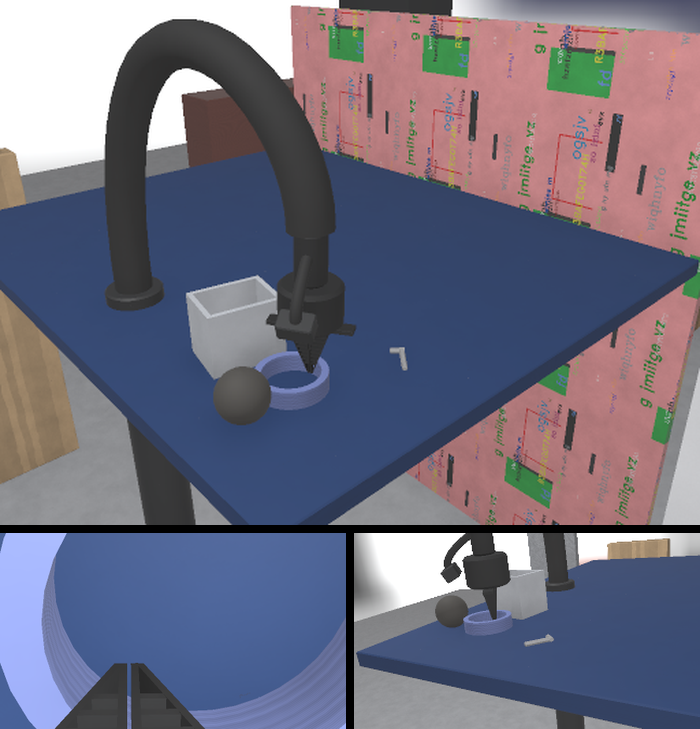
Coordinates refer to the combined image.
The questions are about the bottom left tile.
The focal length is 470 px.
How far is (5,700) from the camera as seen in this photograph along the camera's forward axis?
124 mm

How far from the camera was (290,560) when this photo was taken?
4.56 inches

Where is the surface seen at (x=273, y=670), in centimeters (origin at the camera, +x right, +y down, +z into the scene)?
(2.8, 1.1, 13.0)

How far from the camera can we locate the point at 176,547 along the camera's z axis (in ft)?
0.362

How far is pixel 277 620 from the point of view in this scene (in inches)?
4.85

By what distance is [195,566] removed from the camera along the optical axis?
0.371 ft

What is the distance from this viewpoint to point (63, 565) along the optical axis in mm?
109

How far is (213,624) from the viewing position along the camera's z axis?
0.398 ft

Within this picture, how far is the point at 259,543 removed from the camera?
113mm

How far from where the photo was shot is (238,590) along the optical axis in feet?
0.386
